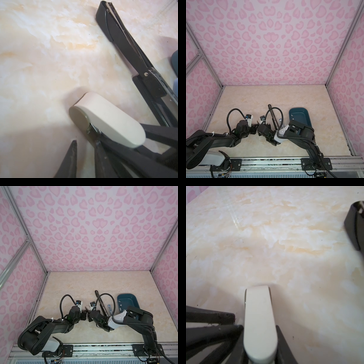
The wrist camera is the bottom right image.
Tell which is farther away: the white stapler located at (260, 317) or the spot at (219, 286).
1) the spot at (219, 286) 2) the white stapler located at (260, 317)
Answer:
1
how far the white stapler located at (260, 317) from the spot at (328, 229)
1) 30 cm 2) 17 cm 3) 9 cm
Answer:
2
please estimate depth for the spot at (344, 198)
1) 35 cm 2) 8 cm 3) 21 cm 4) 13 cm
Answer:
3
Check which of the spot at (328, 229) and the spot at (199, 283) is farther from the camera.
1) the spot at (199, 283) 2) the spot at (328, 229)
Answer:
2
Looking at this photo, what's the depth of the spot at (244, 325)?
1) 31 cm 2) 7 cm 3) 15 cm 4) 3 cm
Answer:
2
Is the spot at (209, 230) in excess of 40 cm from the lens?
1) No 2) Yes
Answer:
1
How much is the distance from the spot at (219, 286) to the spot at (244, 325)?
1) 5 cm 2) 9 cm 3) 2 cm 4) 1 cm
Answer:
2
